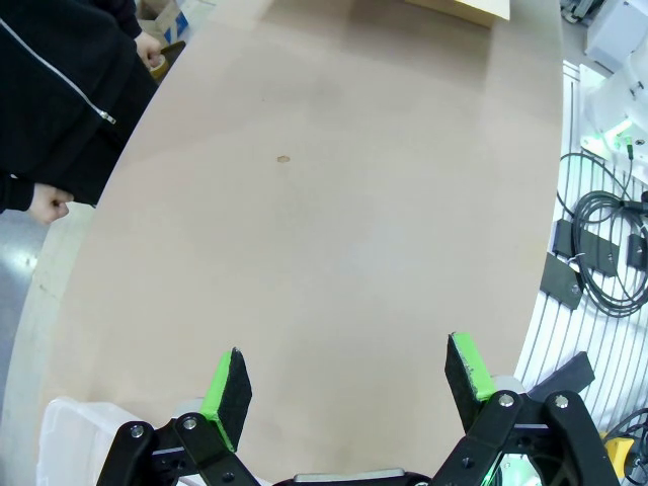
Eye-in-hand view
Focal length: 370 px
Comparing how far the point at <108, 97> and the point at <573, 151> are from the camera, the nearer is the point at <108, 97>.
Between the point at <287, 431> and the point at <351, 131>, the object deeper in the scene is the point at <351, 131>.
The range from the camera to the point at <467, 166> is 43.5cm.
